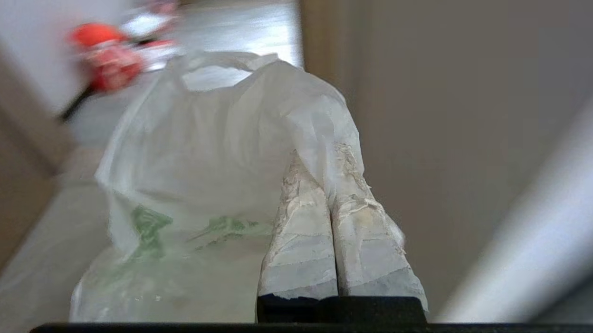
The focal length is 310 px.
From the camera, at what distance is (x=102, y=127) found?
1.401 metres

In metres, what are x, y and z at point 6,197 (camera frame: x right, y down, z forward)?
(-0.900, 0.097, 0.946)

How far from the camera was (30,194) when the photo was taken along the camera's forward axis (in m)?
1.024

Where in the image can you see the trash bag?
[214,139]

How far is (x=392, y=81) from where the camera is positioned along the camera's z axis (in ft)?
1.945

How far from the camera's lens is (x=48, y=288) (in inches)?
33.79

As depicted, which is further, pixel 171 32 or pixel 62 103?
pixel 171 32

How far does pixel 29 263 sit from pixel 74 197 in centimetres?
26.1

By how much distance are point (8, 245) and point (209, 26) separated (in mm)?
1804

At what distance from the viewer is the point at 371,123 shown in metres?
0.733

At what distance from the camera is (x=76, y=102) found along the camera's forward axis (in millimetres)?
1544

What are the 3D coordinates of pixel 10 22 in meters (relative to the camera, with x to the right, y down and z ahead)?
(-1.159, -0.587, 1.247)

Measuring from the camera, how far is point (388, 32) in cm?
58.8

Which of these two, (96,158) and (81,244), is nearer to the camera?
(81,244)

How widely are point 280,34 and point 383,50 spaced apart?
153.2cm

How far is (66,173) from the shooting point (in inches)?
47.06

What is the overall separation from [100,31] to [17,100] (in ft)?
1.992

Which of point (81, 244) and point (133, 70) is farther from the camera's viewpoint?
point (133, 70)
